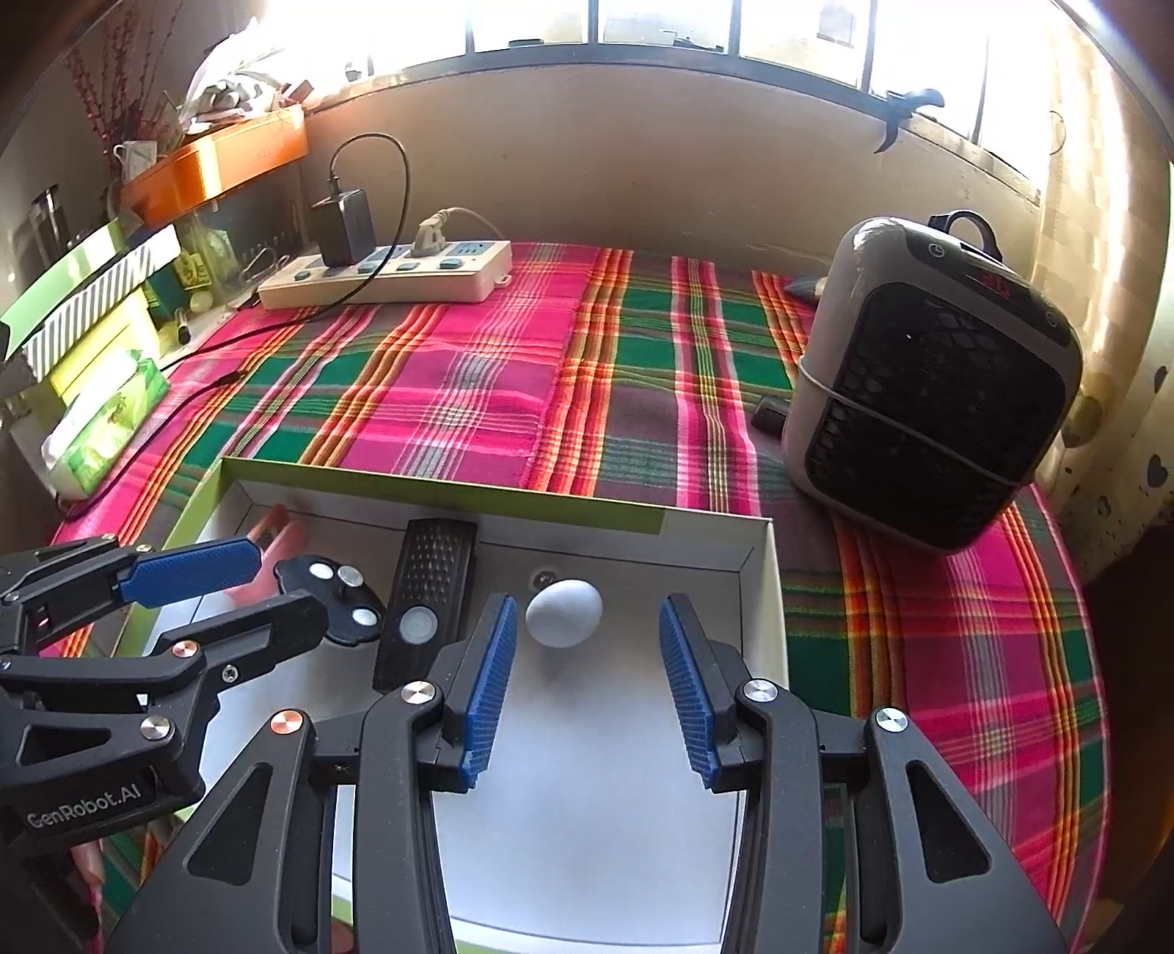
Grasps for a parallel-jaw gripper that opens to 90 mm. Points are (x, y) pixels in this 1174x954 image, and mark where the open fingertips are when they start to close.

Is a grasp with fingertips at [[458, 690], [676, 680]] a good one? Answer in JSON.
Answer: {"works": false, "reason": "misses"}

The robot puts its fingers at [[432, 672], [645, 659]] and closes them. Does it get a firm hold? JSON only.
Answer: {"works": false, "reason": "slips"}

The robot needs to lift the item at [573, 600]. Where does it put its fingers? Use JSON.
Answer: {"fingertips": [[511, 627], [619, 622]]}

